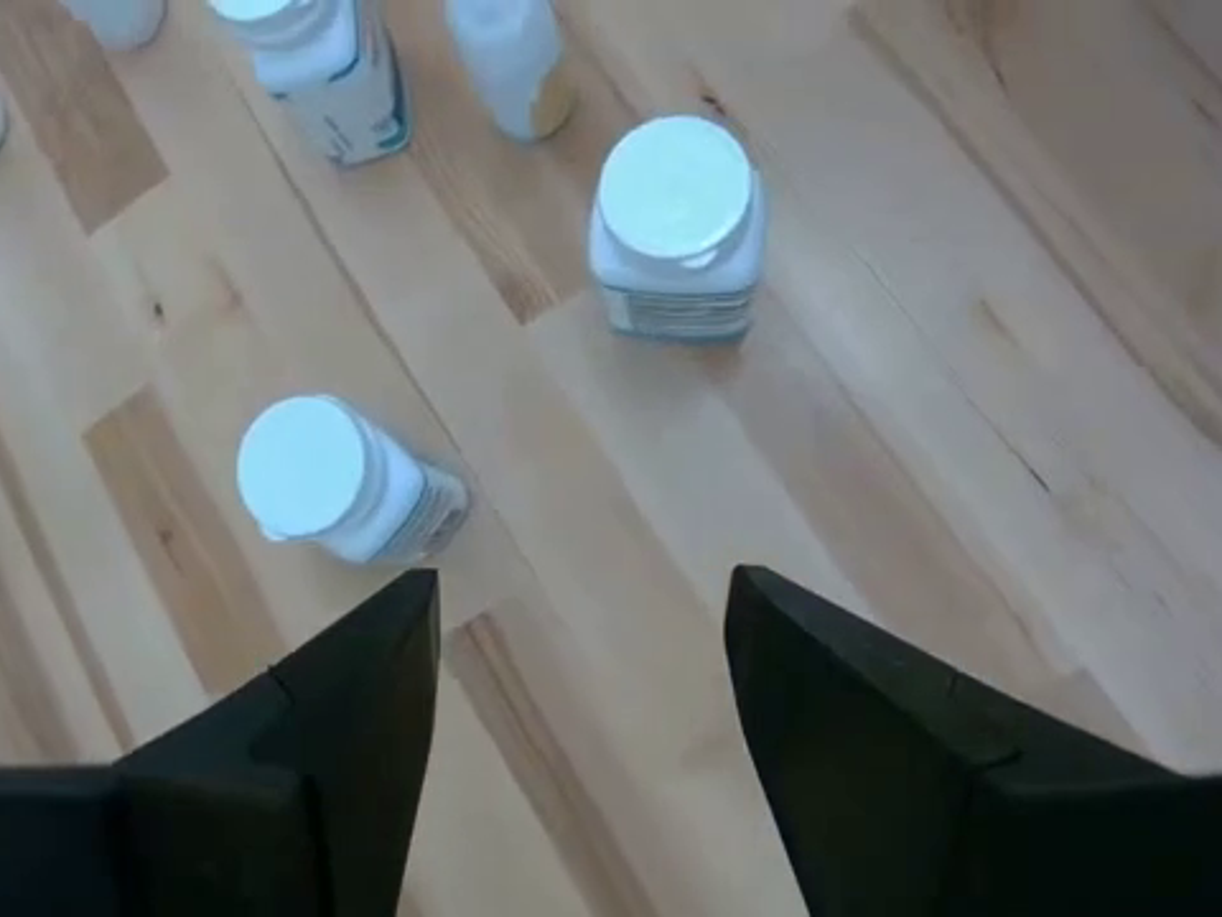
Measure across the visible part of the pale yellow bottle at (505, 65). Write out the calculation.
Actual span ≈ 3.1 cm
Opposite edges: (473, 76), (562, 47)
Apparent span = √((562 − 473)² + (76 − 47)²) = 94 px
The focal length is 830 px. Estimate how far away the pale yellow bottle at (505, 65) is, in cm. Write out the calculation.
Depth = focal length × actual span / apparent span = 830 × 3.1 / 94 = 27.4 cm
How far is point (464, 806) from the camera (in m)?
0.29
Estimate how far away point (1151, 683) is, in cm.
24.7
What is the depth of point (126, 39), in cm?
35.2
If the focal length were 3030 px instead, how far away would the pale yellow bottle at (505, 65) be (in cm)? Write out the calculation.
Depth = focal length × actual span / apparent span = 3030 × 3.1 / 94 = 99.9 cm
